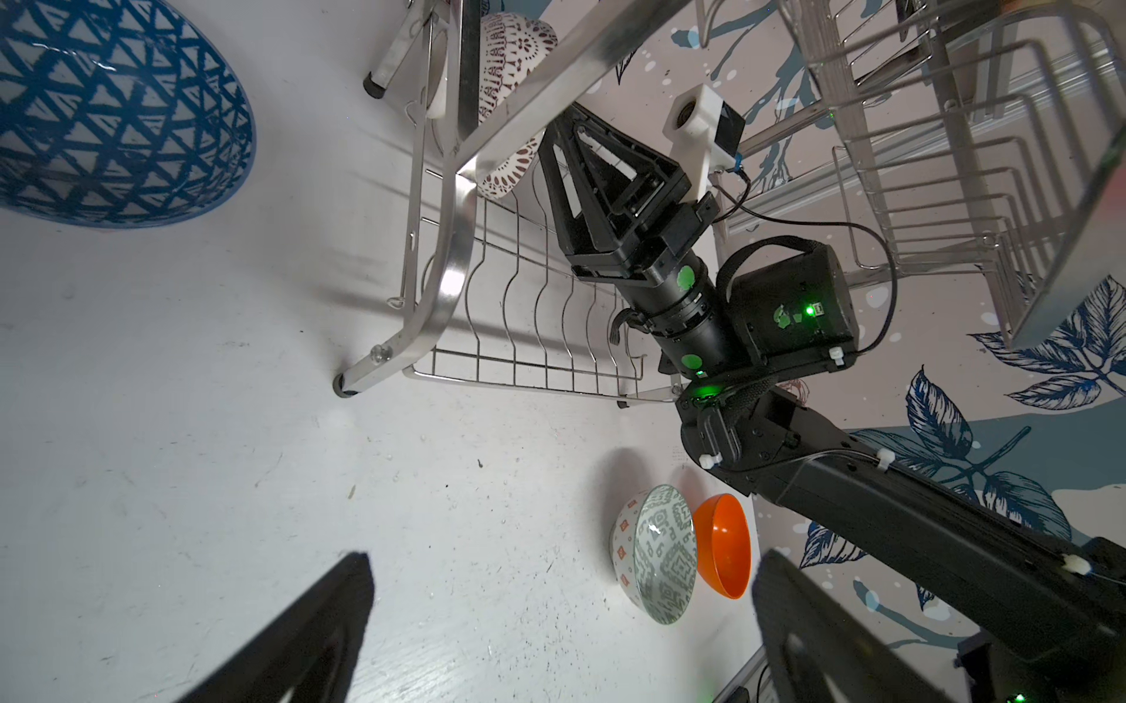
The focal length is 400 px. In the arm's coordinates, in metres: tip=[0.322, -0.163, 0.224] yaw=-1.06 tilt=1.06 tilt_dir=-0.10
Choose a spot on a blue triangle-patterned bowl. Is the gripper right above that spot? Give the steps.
Blue triangle-patterned bowl: at (126, 120)
Going straight down, the gripper lands at: (299, 524)
Gap right in the picture ≈ -0.117 m
Gap up in the picture ≈ 0.187 m
Picture right, in the arm's axes = (cos(yaw), sin(yaw)) = (cos(-1.06), sin(-1.06)) = (0.489, -0.872)
Picture up, in the arm's axes = (-sin(yaw), cos(yaw)) = (0.872, 0.489)
Move = gap right · picture right + gap up · picture up = -0.117 · (0.489, -0.872) + 0.187 · (0.872, 0.489) = (0.106, 0.193) m
Target = tip + move = (0.322, -0.163) + (0.106, 0.193) = (0.428, 0.030) m
Distance to move = √(0.106² + 0.193²) = 0.220 m
Lined up (within 0.02 m)? 0.220 ≥ 0.02, so no
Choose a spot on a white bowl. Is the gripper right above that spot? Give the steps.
White bowl: at (654, 533)
Going straight down, the gripper lands at: (299, 524)
Gap right in the picture ≈ 0.351 m
Gap up in the picture ≈ -0.026 m
Picture right, in the arm's axes = (cos(yaw), sin(yaw)) = (cos(-1.06), sin(-1.06)) = (0.489, -0.872)
Picture up, in the arm's axes = (-sin(yaw), cos(yaw)) = (0.872, 0.489)
Move = gap right · picture right + gap up · picture up = 0.351 · (0.489, -0.872) + (-0.026) · (0.872, 0.489) = (0.149, -0.319) m
Target = tip + move = (0.322, -0.163) + (0.149, -0.319) = (0.471, -0.482) m
Distance to move = √(0.149² + (-0.319)²) = 0.352 m
Lined up (within 0.02 m)? 0.352 ≥ 0.02, so no
